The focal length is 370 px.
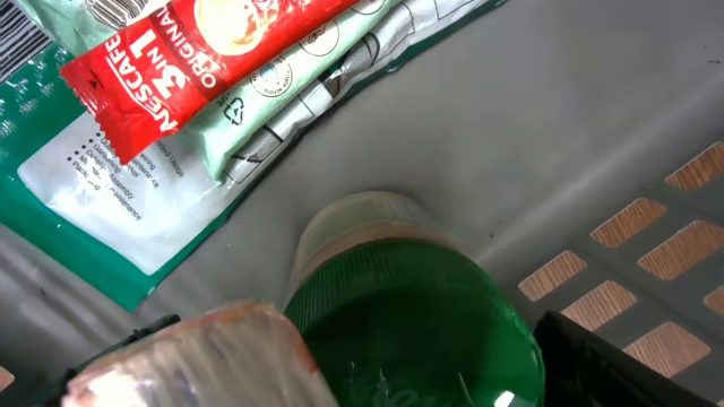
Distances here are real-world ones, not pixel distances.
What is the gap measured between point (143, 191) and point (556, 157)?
0.553ft

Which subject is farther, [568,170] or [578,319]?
[568,170]

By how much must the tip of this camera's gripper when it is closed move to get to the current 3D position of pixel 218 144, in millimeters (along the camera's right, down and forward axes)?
(-45, -53, 23)

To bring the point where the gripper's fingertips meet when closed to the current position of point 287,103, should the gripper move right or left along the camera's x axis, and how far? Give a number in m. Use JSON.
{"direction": "left", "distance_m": 0.024}

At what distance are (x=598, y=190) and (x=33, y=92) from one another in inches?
8.58

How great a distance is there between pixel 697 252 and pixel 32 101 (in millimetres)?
227

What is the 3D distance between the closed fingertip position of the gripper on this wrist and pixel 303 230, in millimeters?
71

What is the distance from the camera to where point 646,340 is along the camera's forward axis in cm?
10.9

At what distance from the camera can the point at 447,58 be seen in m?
0.14

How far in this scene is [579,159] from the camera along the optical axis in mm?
159

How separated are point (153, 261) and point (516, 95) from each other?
0.17 metres

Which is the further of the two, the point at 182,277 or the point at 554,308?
the point at 182,277

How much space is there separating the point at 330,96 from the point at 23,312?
161 millimetres

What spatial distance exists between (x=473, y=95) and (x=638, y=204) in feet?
0.26

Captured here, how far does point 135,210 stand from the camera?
139mm

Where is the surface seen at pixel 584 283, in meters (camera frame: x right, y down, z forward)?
(0.083, 0.030, 0.136)

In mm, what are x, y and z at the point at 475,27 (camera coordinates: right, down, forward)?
(44, -69, 142)

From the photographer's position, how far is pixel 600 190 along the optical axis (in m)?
0.16

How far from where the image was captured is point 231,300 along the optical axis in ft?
0.54

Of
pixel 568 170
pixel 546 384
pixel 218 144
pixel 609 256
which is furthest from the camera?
pixel 568 170

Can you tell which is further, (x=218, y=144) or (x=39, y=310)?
(x=39, y=310)

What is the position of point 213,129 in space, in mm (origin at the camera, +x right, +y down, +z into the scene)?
(-48, -24, 118)

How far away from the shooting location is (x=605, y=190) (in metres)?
0.16

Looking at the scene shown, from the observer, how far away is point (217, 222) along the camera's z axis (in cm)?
14.8

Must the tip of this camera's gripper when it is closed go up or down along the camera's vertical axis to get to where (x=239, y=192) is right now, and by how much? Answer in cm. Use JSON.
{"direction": "up", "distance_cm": 3.8}

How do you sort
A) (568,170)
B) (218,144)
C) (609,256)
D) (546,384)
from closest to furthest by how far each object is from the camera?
1. (546,384)
2. (218,144)
3. (609,256)
4. (568,170)

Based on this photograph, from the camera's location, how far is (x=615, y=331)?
0.382 ft
